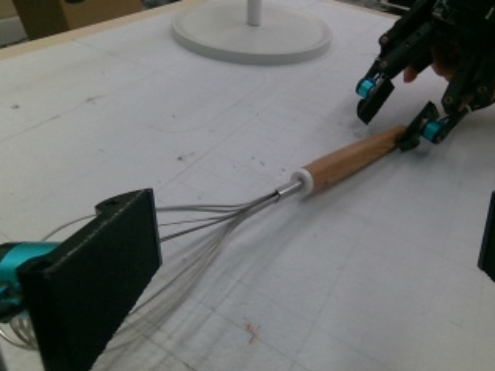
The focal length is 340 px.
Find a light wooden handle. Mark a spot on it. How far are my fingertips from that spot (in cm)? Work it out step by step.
Where the fingertips would meet: at (314, 207), depth ≈ 11.4 cm
Light wooden handle: at (334, 166), depth ≈ 23.4 cm
Forward = object depth − fingertip depth = 23.4 − 11.4 = 12.0 cm
Right of the fingertips ≈ 2.4 cm
Down from the fingertips ≈ -2.1 cm
Distance = √(forward² + right² + down²) = √(12.0² + 2.4² + (-2.1)²) = 12.4 cm
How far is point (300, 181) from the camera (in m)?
0.222
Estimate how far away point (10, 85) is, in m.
0.293
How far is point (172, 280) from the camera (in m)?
0.170
